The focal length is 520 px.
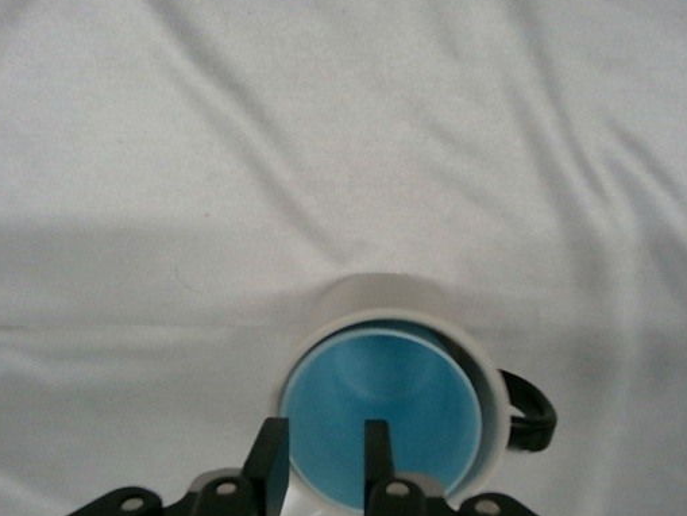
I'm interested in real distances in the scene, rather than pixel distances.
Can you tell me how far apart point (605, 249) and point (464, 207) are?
0.081 m

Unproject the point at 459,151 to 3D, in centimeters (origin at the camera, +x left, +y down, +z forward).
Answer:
(-6.1, -5.5, 27.3)

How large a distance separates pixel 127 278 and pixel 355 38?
0.570ft

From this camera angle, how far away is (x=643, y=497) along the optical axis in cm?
30.2

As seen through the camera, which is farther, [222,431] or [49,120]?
[222,431]

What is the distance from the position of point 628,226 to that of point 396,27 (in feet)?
0.533

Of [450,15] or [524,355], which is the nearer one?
[450,15]

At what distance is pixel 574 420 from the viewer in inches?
11.60

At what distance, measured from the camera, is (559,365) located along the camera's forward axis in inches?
11.42

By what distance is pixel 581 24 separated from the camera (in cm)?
26.4

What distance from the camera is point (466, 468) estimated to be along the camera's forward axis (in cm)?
19.9

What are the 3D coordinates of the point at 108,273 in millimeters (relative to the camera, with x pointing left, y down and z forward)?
(126, 8, 283)

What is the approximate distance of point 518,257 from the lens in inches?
11.08

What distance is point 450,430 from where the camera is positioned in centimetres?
22.2

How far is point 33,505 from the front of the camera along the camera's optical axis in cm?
30.2

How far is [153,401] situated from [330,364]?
110 mm

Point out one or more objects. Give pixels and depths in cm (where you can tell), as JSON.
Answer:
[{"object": "white mug", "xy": [490, 369], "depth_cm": 21.9}, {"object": "blue cup", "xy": [379, 411]}]
